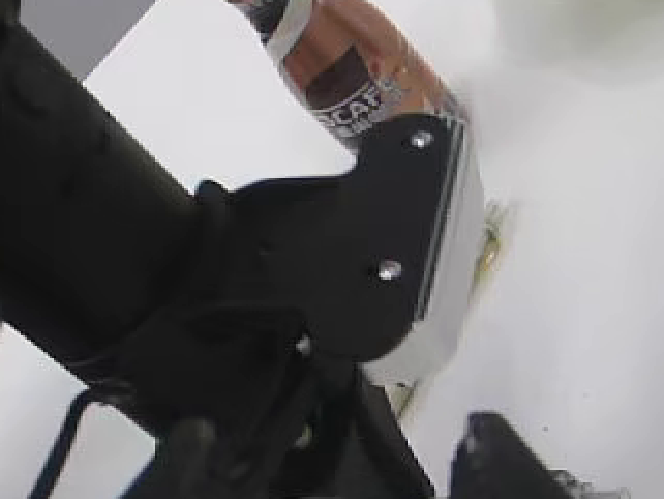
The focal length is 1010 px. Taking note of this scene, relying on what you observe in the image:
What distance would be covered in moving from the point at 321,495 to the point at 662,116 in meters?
0.254

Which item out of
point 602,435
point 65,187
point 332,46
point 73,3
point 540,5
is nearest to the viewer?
point 65,187

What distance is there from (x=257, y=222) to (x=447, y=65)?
30.6 cm

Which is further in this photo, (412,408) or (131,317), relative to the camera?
(412,408)

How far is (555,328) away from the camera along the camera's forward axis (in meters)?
0.408

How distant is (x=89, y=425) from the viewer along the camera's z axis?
56.9cm

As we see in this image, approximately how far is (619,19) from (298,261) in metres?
0.297

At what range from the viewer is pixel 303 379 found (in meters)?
0.252

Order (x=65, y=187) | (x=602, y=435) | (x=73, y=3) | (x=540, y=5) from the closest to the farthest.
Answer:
1. (x=65, y=187)
2. (x=602, y=435)
3. (x=540, y=5)
4. (x=73, y=3)

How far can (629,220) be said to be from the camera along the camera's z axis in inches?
16.27

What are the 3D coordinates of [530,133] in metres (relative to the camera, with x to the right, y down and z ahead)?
(0.093, -0.054, 0.475)

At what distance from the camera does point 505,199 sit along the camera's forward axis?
46.1 cm

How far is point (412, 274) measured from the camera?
0.222m

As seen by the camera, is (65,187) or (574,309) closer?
(65,187)

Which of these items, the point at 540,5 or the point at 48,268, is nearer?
the point at 48,268

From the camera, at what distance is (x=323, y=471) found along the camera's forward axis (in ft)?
0.853

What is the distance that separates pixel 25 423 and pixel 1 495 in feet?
0.145

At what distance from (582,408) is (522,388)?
29 millimetres

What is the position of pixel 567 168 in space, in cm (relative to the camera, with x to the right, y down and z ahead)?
(10.4, -3.6, 44.8)

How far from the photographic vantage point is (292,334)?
242 millimetres

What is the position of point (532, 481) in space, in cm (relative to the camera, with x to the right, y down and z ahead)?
(1.9, 2.2, 9.9)

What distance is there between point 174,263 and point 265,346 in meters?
0.031

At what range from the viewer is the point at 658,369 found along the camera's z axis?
0.371 meters
